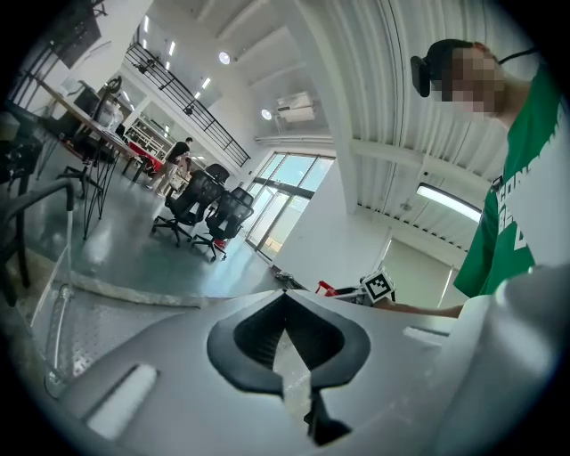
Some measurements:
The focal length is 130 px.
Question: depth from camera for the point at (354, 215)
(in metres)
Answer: Depth: 3.243 metres.

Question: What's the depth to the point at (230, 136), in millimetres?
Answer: I'd estimate 5724 millimetres.

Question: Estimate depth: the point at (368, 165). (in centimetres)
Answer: Maybe 190.9 centimetres.

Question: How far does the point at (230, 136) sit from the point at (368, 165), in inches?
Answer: I'd say 256.2 inches.

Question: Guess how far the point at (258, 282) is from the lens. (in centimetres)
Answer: The point at (258, 282) sits about 219.6 centimetres away.

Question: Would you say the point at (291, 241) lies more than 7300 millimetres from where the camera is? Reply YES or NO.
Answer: NO

